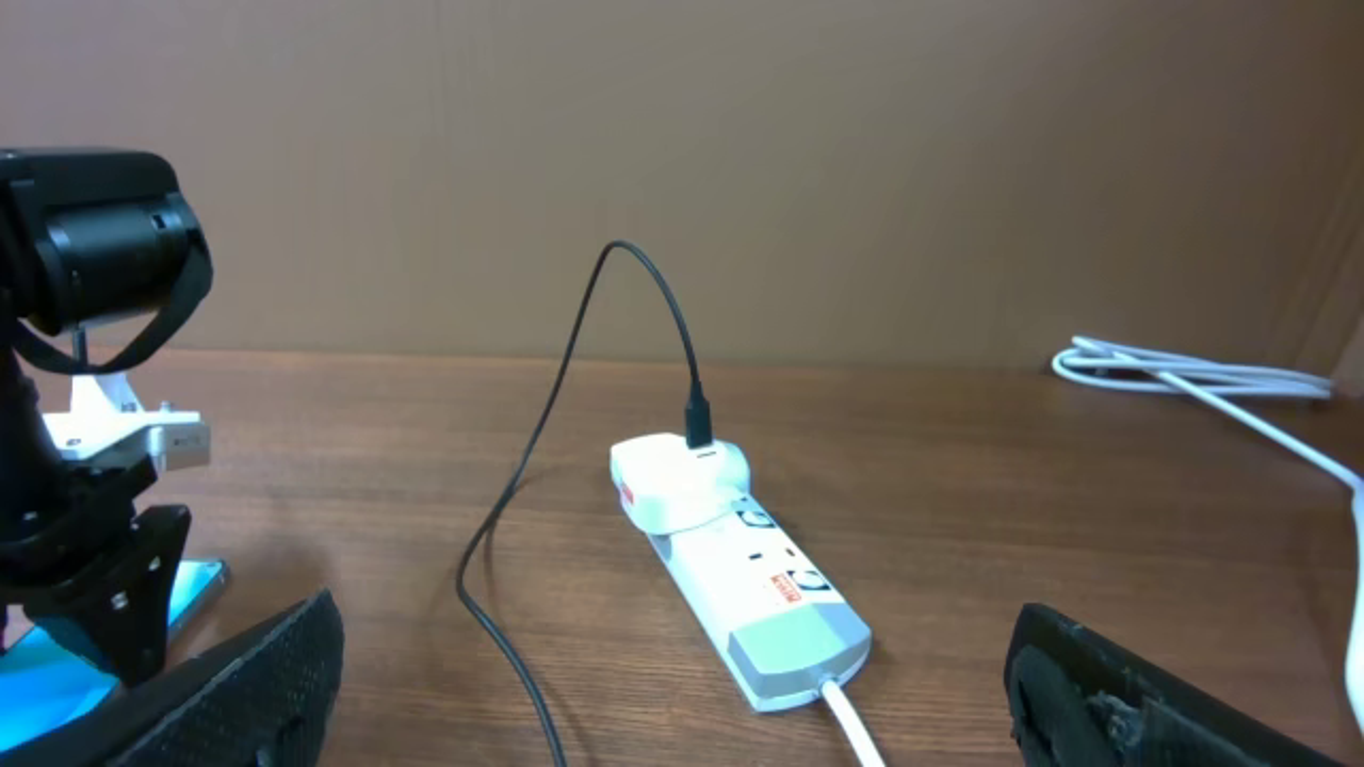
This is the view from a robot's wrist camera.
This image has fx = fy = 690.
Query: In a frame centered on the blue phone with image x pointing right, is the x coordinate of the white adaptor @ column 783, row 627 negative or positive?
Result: positive
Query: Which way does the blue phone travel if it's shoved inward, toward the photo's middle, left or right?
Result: right
